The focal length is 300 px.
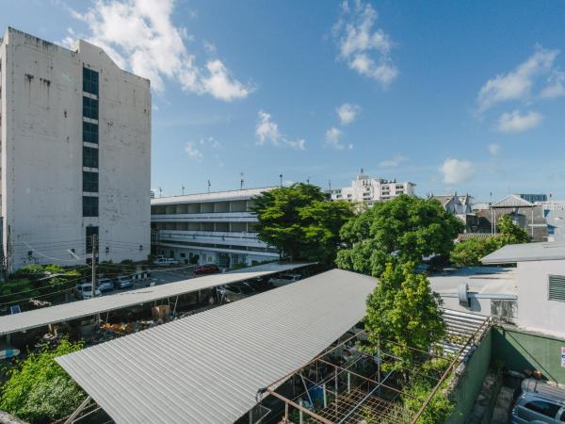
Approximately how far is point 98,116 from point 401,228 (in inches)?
1283

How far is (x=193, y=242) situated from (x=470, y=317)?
33501mm

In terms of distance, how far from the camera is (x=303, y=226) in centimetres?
2352

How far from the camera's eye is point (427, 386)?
347 inches

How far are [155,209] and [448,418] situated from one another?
48.3 metres

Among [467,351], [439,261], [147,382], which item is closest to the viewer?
[147,382]

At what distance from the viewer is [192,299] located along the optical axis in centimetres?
1983

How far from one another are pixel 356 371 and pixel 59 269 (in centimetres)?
2594

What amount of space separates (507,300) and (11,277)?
33539 mm

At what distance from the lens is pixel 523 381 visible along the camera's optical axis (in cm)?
1072

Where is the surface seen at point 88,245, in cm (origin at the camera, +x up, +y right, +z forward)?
(-347, -2020, 3136)

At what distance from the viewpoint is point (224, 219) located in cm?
3634

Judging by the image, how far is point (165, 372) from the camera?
737 cm

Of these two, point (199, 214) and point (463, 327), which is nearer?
point (463, 327)

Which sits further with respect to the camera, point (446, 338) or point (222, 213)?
point (222, 213)

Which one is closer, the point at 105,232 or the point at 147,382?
the point at 147,382

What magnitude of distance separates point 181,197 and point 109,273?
15.4 m

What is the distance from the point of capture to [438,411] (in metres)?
6.79

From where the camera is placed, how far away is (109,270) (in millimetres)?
30938

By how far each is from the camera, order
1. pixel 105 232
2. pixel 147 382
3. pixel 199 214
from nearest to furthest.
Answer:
pixel 147 382 < pixel 105 232 < pixel 199 214

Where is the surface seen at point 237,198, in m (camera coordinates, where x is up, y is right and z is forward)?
(1.58, -5.16, 34.84)

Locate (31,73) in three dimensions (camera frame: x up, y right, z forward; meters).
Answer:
(12.82, -23.32, 28.06)

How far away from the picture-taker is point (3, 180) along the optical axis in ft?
89.3
